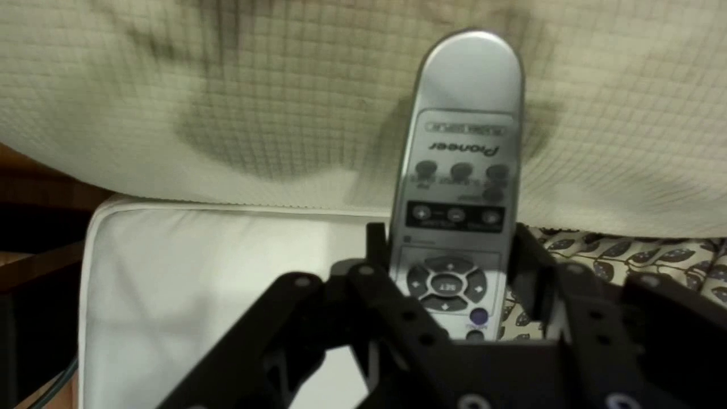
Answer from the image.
[request] Compared with the spot at pixel (365, 200), is the spot at pixel (115, 51) closer to the camera?
[reply] Yes.
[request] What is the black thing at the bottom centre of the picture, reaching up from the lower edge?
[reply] It is the robot's or hand-held device's gripper.
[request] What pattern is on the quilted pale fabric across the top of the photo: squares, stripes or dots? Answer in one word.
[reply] Squares
[request] Is the spot at pixel (568, 27) or is the spot at pixel (637, 150) the farther one from the camera?
[reply] spot at pixel (637, 150)
[request] Is the remote at (463, 148) less than 7.2 centimetres away from where the picture was taken?
[reply] No.
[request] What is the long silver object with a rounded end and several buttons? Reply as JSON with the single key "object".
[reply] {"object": "remote control"}
[request] What is the distance between the camera and the spot at pixel (319, 384), in cm? Just the number.
[reply] 36.4
